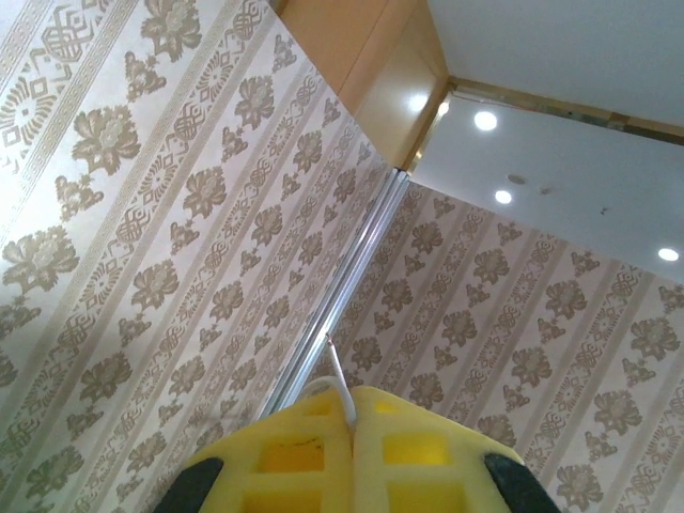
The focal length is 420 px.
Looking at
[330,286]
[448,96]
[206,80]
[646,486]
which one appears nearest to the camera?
[206,80]

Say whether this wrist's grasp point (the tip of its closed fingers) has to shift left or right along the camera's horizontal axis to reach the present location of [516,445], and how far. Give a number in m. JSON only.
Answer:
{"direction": "right", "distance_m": 0.294}

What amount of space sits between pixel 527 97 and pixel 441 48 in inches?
21.45

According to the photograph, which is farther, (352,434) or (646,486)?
(646,486)

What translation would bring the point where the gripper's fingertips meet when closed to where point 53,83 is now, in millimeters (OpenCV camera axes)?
(-254, -184, 263)

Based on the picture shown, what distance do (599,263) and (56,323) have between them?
2.661 feet

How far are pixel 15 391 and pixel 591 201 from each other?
2422mm

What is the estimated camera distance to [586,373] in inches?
27.46

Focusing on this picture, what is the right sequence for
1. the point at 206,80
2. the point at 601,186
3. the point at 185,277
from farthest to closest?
the point at 601,186
the point at 185,277
the point at 206,80

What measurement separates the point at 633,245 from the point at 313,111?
2.061 m

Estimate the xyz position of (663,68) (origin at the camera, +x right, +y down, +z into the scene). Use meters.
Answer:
(1.260, -0.747, 1.636)

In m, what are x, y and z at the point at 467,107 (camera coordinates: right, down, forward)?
(0.739, -0.909, 2.514)

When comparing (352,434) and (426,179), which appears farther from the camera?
(426,179)

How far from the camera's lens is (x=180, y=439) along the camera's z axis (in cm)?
70.4

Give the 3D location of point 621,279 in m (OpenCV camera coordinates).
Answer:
(0.472, 0.038, 0.706)

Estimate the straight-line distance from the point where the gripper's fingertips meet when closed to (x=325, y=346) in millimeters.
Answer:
815

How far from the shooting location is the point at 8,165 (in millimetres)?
354

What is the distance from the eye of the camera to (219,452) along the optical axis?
66mm

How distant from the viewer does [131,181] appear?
1.471ft

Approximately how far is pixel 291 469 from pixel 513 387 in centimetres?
76.2

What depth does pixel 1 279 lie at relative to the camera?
0.386 meters

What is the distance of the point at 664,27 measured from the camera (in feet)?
4.781

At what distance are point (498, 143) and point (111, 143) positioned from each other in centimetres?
234.7

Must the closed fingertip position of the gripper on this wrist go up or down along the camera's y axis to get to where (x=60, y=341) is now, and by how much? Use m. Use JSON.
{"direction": "down", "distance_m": 0.059}

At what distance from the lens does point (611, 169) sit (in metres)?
2.147

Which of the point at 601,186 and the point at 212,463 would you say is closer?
the point at 212,463

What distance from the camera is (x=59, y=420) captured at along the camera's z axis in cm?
49.8
